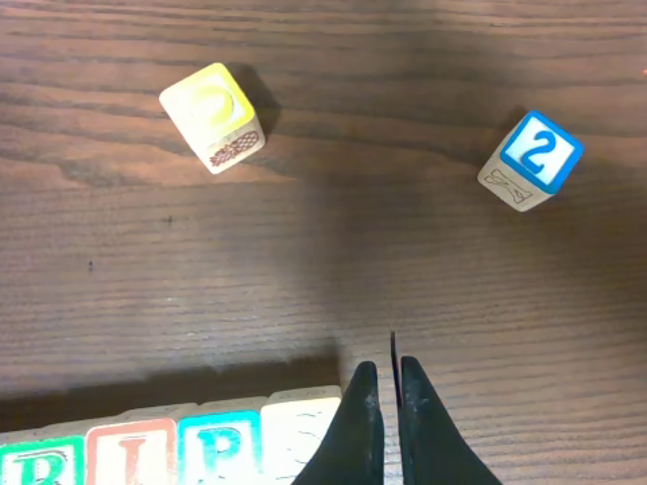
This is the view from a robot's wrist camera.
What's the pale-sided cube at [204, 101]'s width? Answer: 2.9 cm
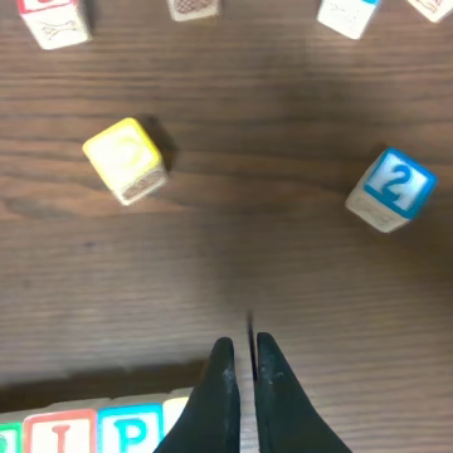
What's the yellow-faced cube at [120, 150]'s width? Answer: 3.2 cm
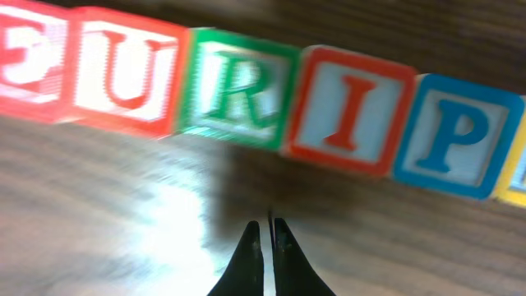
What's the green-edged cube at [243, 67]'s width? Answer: 2.8 cm
